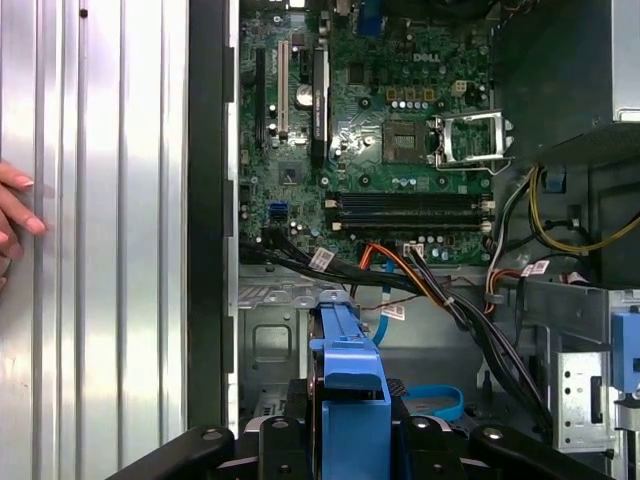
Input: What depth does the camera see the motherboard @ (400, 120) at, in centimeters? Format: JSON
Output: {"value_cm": 38.4}
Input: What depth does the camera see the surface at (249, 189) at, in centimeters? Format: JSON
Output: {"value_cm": 36.9}
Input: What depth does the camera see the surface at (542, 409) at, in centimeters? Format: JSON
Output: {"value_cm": 27.0}
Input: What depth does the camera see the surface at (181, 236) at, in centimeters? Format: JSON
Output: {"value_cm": 39.1}
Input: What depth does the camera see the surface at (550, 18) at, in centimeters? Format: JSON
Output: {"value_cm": 30.9}
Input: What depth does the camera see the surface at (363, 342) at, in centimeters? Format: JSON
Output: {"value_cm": 14.3}
